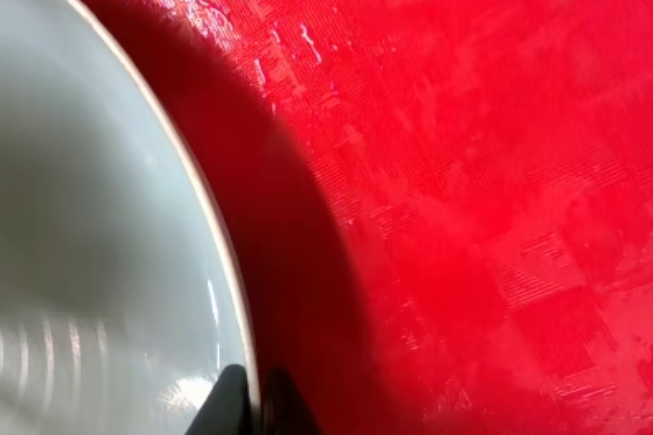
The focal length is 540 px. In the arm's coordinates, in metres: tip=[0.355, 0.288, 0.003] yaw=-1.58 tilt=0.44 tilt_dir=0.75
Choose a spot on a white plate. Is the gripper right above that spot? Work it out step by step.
White plate: at (38, 371)
Where the gripper would land: (265, 375)
Offset right in the image ≈ -0.052 m
Offset up in the image ≈ -0.007 m
Image right, in the arm's axes = (cos(yaw), sin(yaw)) = (cos(-1.58), sin(-1.58)) = (-0.009, -1.000)
Image up, in the arm's axes = (-sin(yaw), cos(yaw)) = (1.000, -0.009)
Move = offset right × image right + offset up × image up = -0.052 × (-0.009, -1.000) + (-0.007) × (1.000, -0.009) = (-0.007, 0.052) m
Target = tip + move = (0.355, 0.288) + (-0.007, 0.052) = (0.348, 0.340) m
Length of the move = √((-0.007)² + 0.052²) = 0.052 m
Lined up (within 0.02 m)? 0.052 ≥ 0.02, so no
